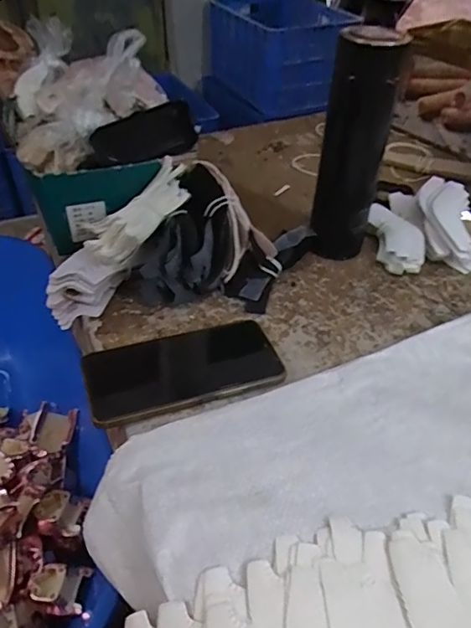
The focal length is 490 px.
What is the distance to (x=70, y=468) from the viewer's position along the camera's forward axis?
52.3 centimetres

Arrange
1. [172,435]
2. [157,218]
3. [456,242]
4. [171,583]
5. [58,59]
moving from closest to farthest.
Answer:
[171,583] → [172,435] → [157,218] → [456,242] → [58,59]

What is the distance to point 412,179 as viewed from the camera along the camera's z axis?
2.368 feet

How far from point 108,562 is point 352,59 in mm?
458

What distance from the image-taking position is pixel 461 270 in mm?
560

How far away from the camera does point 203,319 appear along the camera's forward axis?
482 millimetres

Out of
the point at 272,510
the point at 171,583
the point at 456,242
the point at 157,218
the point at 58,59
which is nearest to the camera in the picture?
the point at 171,583

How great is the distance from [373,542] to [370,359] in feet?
0.549

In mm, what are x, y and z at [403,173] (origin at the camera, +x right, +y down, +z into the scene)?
(253, -211, 737)

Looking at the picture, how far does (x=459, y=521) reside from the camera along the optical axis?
13.03 inches

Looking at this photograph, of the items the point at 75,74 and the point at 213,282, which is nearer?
the point at 213,282

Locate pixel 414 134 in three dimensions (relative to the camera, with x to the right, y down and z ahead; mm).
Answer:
(316, -318, 867)

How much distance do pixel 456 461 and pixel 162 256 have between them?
300 mm

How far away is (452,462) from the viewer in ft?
1.197

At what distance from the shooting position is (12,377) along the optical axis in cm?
74.8

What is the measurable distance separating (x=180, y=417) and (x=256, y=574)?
13.0 cm

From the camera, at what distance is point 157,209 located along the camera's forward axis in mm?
492

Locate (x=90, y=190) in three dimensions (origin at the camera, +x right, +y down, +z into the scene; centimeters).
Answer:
(-15.1, -12.9, 51.1)

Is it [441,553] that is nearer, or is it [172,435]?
[441,553]

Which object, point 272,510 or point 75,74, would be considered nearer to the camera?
point 272,510

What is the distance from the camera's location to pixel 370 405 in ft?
1.324

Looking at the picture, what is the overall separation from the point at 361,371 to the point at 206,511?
0.604 ft

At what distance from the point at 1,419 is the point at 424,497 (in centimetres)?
52.1
